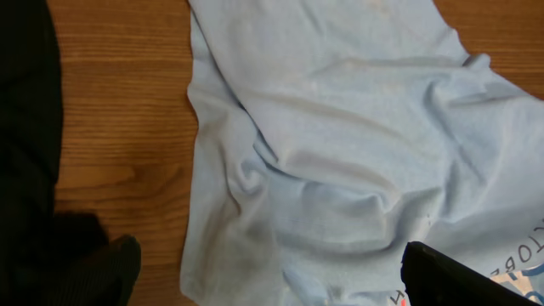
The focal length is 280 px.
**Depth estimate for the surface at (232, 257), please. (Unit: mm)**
240 mm

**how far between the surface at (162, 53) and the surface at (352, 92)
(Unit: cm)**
17.3 cm

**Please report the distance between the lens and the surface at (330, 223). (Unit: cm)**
25.4 cm

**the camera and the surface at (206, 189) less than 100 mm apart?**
no

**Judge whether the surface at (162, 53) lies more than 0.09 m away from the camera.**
yes

